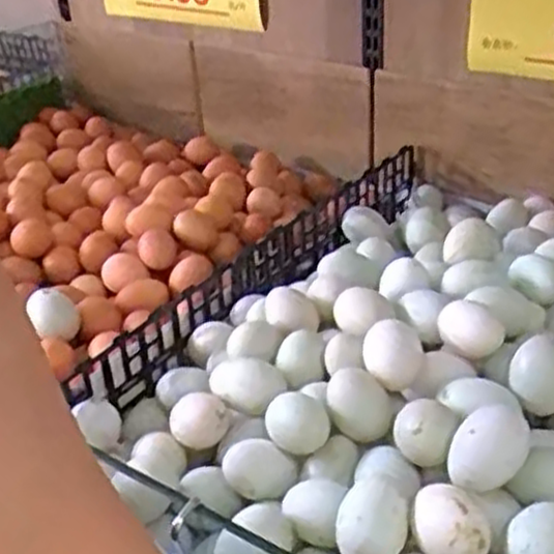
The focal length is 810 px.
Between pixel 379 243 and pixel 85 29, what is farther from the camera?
pixel 85 29

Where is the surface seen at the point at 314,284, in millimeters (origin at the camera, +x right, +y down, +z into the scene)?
(35, 7, 764)

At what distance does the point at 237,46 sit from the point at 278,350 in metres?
0.523

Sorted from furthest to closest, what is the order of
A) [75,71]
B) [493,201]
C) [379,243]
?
[75,71] > [493,201] > [379,243]

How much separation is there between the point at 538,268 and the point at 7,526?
0.588 metres

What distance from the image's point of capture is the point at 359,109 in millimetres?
1024

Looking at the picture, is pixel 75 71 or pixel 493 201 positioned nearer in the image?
pixel 493 201

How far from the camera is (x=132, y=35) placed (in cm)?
115.7

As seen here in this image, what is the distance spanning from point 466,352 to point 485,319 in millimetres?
30

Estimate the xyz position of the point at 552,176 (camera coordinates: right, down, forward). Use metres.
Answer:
(0.331, -0.121, 0.979)

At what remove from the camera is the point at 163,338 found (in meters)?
0.748

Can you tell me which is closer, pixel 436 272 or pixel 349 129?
pixel 436 272

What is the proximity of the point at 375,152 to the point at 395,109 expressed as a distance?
0.278 feet

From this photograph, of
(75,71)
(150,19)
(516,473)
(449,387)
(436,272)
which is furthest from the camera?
(75,71)

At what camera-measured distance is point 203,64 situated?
1110mm

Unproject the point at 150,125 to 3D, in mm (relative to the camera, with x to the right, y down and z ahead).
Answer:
(-187, -224, 1212)

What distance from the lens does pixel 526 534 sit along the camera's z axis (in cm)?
47.4

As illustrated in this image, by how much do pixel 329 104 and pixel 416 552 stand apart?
2.131 feet

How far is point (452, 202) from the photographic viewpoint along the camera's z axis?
3.335 ft

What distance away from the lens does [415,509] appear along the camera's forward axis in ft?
1.672

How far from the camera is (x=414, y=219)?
0.881 m

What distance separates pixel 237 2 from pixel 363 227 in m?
0.337

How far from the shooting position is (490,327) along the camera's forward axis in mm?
611
